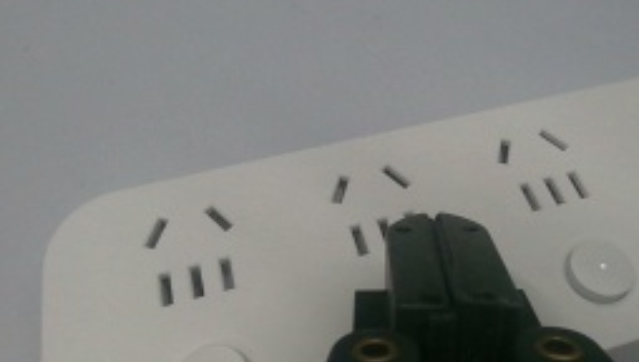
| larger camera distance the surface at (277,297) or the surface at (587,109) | surface at (587,109) |
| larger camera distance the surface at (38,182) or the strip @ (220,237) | surface at (38,182) |
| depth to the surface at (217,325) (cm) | 11.0 |
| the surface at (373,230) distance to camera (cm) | 12.1 |
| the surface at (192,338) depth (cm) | 10.9 |
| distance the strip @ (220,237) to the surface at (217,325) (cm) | 2.0 |
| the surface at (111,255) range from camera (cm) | 12.0 |
